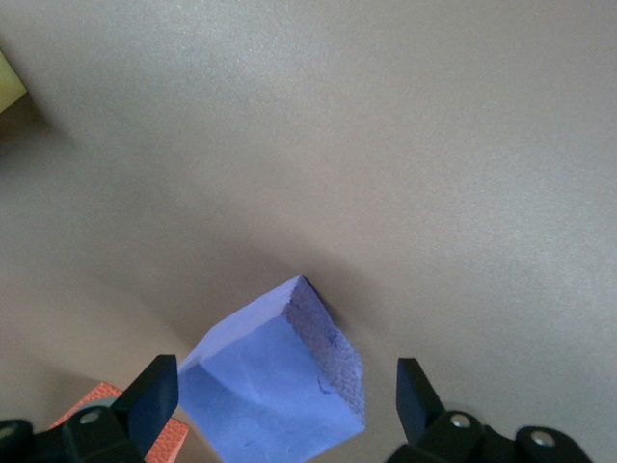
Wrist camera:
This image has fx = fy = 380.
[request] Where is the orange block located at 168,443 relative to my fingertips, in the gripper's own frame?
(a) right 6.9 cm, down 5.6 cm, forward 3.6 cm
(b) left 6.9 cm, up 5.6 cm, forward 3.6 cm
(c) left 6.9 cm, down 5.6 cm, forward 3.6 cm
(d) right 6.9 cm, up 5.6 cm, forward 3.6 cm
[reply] c
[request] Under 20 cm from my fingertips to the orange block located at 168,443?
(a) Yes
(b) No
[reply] a
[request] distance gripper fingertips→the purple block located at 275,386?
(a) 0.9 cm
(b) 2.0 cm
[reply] b
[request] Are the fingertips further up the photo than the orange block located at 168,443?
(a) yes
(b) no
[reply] a
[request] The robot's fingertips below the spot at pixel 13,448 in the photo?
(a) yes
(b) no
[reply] b
